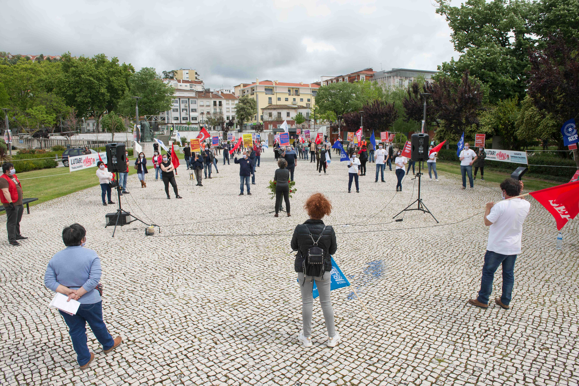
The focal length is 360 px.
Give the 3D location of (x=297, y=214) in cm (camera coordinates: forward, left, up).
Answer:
(1121, -24, -66)

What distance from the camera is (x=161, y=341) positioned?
170 inches

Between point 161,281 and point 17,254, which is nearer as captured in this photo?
point 161,281

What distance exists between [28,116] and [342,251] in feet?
244

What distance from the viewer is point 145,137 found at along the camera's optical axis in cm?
3966

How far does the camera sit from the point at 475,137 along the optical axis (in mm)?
16125

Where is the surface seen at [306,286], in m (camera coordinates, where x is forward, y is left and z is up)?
(3.93, -0.18, -1.03)

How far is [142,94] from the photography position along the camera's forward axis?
6494 centimetres

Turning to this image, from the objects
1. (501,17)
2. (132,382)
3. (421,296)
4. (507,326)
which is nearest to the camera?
(132,382)

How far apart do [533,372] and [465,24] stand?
32.7 metres

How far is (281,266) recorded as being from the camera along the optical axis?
22.2 feet

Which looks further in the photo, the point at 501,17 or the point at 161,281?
the point at 501,17

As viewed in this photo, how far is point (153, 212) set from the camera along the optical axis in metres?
11.7

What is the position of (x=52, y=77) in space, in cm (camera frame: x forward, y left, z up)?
(6562, 4362, 2127)

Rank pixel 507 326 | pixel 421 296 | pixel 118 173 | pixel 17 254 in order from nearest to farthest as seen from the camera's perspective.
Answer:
1. pixel 507 326
2. pixel 421 296
3. pixel 17 254
4. pixel 118 173

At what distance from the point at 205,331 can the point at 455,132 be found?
82.0 ft

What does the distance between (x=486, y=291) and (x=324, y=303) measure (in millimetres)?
2487

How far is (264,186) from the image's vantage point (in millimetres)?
17297

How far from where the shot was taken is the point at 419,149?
10922mm

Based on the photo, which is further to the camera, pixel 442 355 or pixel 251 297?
pixel 251 297

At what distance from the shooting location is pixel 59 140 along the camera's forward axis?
52281 millimetres

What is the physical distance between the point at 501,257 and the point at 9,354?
6.10 meters

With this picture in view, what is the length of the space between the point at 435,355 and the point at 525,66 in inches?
1206
